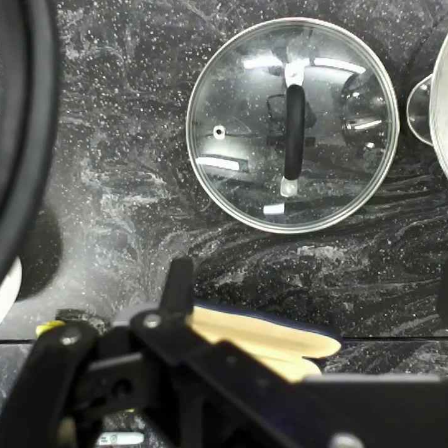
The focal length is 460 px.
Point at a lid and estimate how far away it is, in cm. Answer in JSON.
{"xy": [293, 125], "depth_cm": 31.1}
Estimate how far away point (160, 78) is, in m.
0.374
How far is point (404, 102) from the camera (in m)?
0.363
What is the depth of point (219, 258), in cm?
40.6
